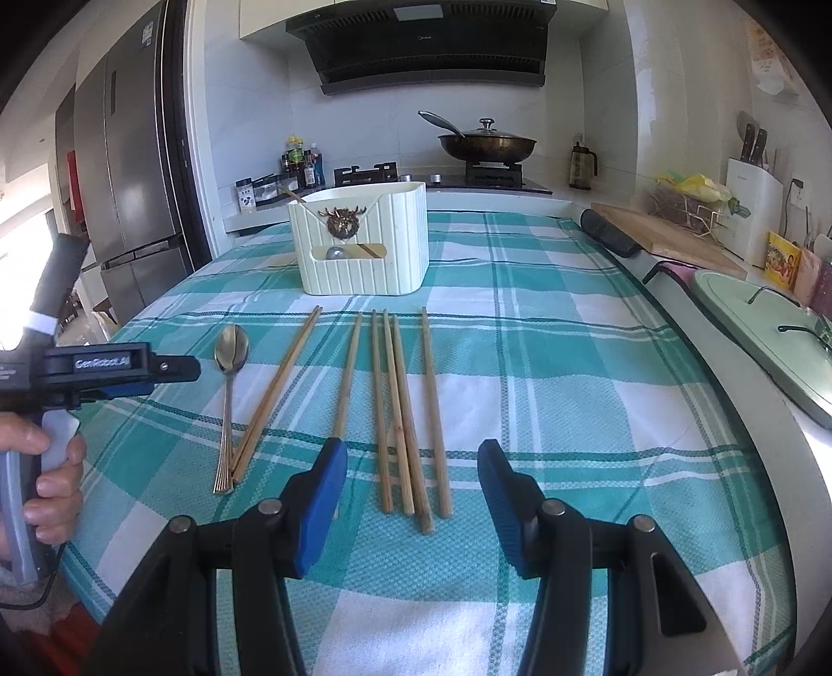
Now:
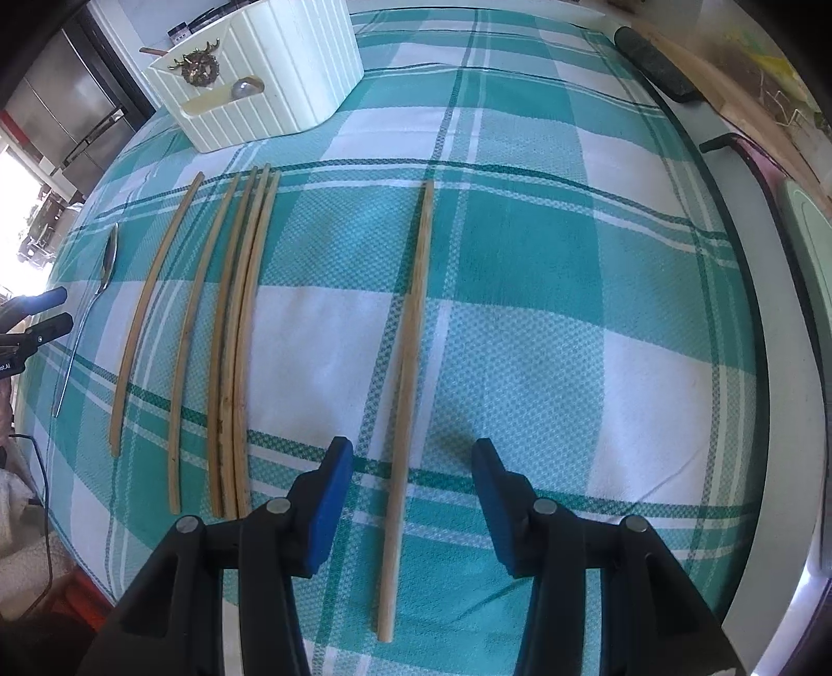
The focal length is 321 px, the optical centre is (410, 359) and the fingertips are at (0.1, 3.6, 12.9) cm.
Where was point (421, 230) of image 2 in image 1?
[504, 349]
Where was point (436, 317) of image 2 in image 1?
[526, 386]
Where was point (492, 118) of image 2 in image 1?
[521, 293]
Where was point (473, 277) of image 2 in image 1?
[539, 367]
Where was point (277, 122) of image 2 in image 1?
[385, 284]
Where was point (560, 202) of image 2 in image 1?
[571, 332]
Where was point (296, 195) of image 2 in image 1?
[415, 330]
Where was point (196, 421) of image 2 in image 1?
[362, 449]
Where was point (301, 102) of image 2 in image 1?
[406, 273]
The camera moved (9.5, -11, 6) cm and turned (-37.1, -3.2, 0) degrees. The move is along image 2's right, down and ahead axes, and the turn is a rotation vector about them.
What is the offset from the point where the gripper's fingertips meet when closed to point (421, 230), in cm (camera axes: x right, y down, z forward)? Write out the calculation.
Match in image 1: (504, 349)
Lens distortion: small
Corrected for the turn = (504, 349) rotated by (37.1, 3.2, 0) degrees = (555, 97)
Parallax in x = 555 − 421 = 134 px
Pixels from centre = 555 − 410 = 145 px
Depth = (focal length × move right − pixels from centre × move ahead) ÷ parallax = (321 × 9.5 − 145 × 6) ÷ 134 = (3049.5 − 870) ÷ 134 = 2179.5 ÷ 134 = 16.3 cm
Right of the camera ≈ 0.6 cm
Down from the camera ≈ -7.0 cm
From the fingertips = (right, down, depth) − fingertips = (0.6, -7.0, 16.3) − (0.1, 3.6, 12.9) = (0.5, -10.6, 3.4) cm
Is that point where the fingertips would close? no
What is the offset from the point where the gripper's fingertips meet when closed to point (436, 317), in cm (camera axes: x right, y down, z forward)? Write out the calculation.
Match in image 1: (526, 386)
Lens distortion: small
Corrected for the turn = (526, 386) rotated by (37.1, 3.2, 0) degrees = (571, 154)
Parallax in y = 154 − 317 = -163 px
Pixels from centre = 154 − 359 = -205 px
Depth = (focal length × move down − pixels from centre × move ahead) ÷ parallax = (321 × (-11) − (-205) × 6) ÷ (-163) = (-3531 − (-1230)) ÷ (-163) = -2301 ÷ (-163) = 14.1 cm
Right of the camera = (x − centre x) × depth ÷ focal length = (436 − 410) × 14.1 ÷ 321 = 1.1 cm
Down from the camera = (y − centre y) × depth ÷ focal length = (317 − 359) × 14.1 ÷ 321 = -1.8 cm
From the fingertips = (right, down, depth) − fingertips = (1.1, -1.8, 14.1) − (0.1, 3.6, 12.9) = (1.0, -5.4, 1.2) cm
Is that point where the fingertips would close? no
